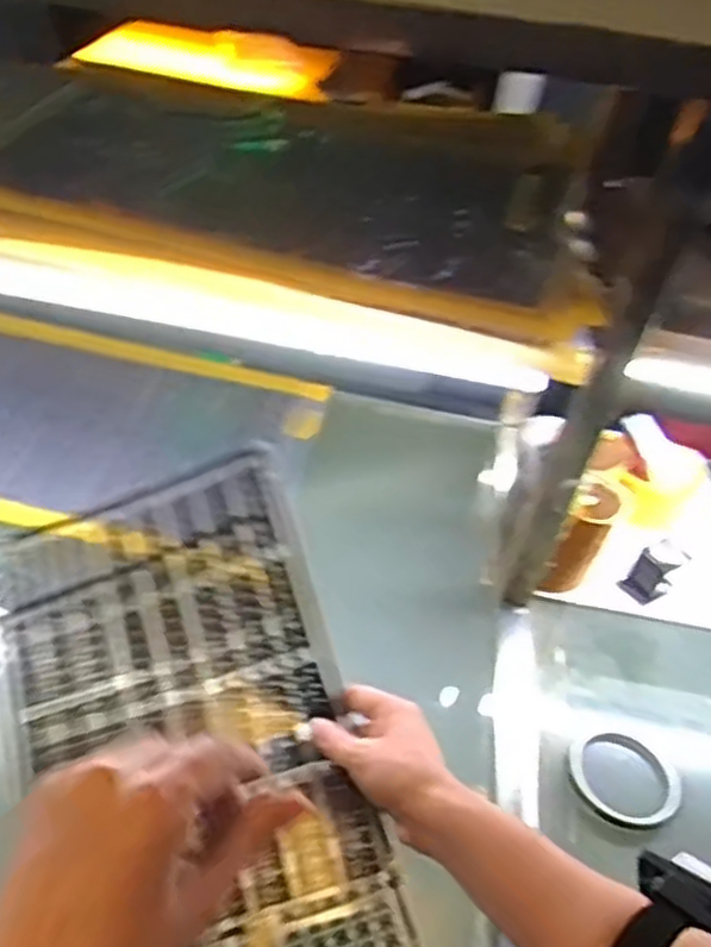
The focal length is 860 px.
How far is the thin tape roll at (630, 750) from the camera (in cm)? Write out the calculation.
Edges: (570, 781), (681, 781)
Real size ≈ 9.0 cm
Size in the image = 681 − 570 = 111 px
Distance = focal length × real size ÷ size in the image = 860 × 9.0 ÷ 111 = 69.7 cm
